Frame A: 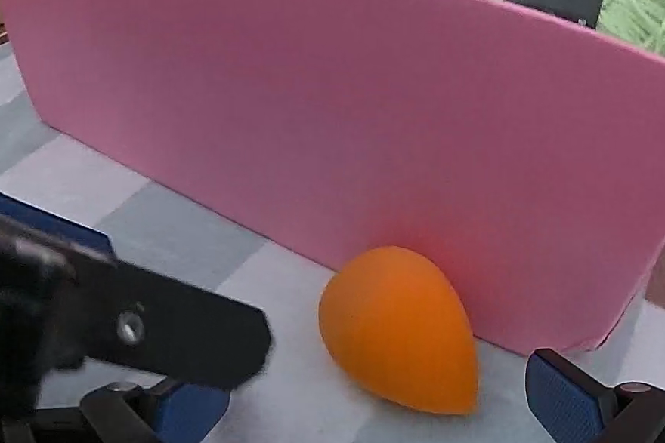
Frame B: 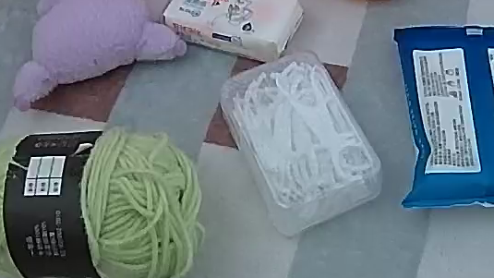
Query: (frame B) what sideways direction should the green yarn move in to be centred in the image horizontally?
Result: right
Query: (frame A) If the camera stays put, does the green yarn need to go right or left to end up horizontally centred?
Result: left
